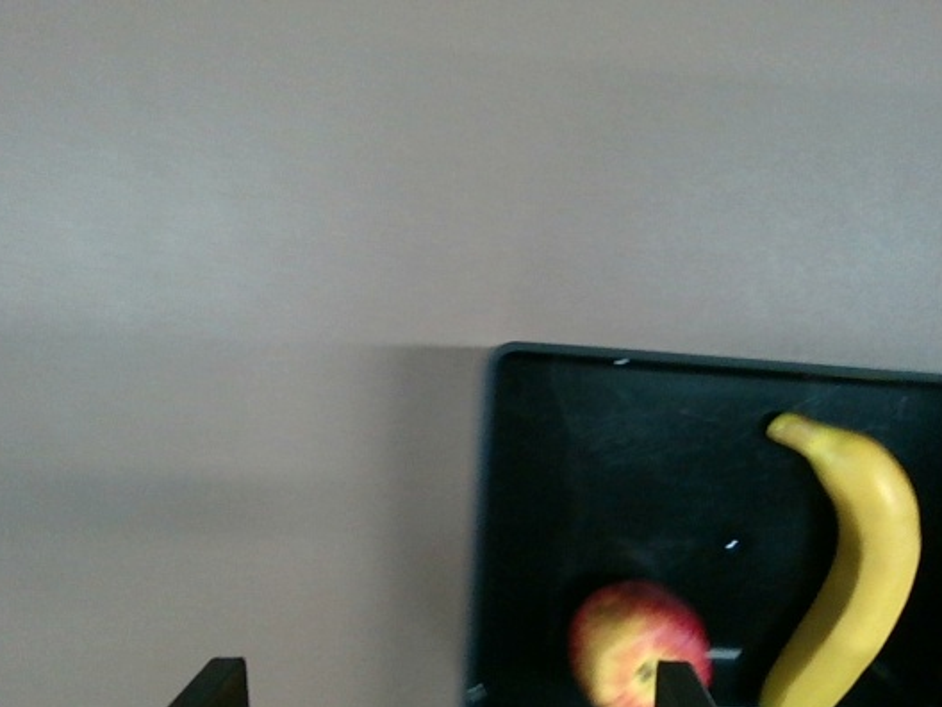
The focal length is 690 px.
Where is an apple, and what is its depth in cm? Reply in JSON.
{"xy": [623, 643], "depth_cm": 35.5}
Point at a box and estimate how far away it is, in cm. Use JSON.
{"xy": [632, 463], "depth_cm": 39.9}
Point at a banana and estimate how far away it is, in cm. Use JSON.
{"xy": [853, 556], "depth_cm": 38.5}
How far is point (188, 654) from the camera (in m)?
0.414
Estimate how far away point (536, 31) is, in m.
0.354
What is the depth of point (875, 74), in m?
0.364
